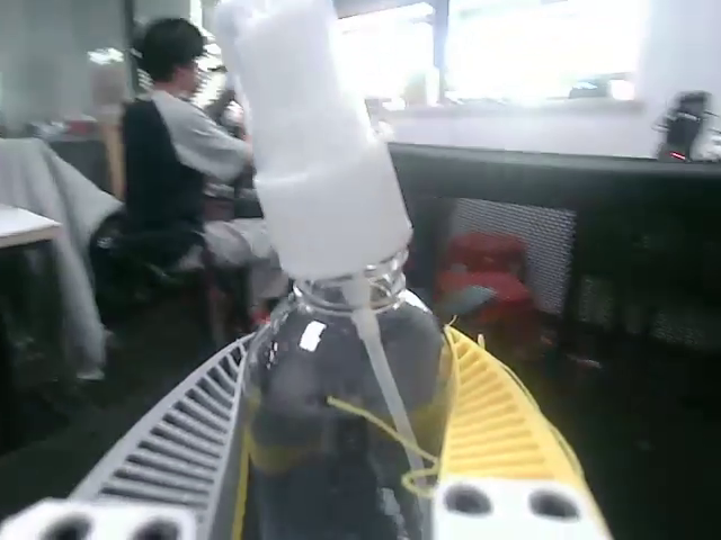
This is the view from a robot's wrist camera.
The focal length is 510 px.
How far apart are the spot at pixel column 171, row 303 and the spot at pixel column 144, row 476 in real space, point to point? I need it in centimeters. 181.2 centimetres.
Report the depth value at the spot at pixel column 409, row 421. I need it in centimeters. 9.6 centimetres.
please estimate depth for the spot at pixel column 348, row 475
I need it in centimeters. 9.7 centimetres.
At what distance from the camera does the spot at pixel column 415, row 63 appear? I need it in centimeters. 284.9 centimetres.
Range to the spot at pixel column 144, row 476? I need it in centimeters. 8.3 centimetres.
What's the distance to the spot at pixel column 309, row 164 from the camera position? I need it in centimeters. 8.5 centimetres.
